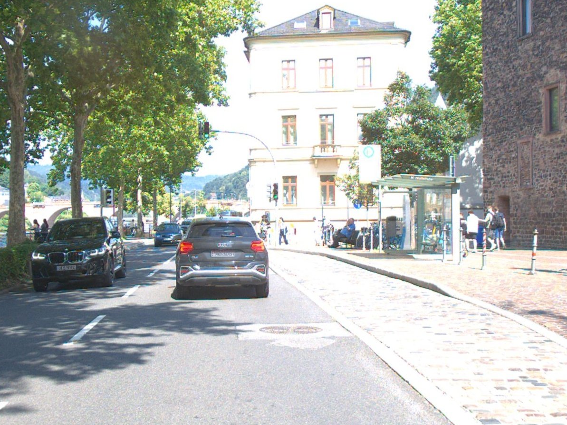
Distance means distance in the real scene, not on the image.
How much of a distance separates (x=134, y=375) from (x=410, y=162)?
921 inches

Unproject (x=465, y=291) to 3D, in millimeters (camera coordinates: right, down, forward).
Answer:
(3222, 1339, 13892)

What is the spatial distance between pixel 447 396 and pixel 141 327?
5.40 m

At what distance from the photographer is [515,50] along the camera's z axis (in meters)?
38.8

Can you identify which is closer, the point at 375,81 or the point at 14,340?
the point at 14,340

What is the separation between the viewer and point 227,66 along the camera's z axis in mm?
39694

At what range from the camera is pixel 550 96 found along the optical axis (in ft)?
119

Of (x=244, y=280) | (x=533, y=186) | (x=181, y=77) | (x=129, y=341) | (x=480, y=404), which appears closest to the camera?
(x=480, y=404)

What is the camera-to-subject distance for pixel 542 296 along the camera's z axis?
12.7m

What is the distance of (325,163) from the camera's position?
55.1 meters

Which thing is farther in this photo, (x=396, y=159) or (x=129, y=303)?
(x=396, y=159)

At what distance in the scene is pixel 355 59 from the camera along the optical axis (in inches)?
2167

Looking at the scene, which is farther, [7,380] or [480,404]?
[7,380]

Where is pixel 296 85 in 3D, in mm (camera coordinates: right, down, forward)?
(944, -8672, 55227)

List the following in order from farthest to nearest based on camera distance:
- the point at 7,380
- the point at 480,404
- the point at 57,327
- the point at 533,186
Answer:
the point at 533,186 > the point at 57,327 > the point at 7,380 > the point at 480,404

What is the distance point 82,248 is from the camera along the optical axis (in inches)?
709

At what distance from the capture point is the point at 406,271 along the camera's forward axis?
17.6m

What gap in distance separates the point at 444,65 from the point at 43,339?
6070 cm

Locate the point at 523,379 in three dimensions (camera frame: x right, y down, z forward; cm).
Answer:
(214, 143, 705)

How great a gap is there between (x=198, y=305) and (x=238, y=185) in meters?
41.5

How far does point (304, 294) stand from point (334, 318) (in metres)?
3.69

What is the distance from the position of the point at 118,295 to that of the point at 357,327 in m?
6.91

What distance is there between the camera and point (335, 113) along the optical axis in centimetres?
5509
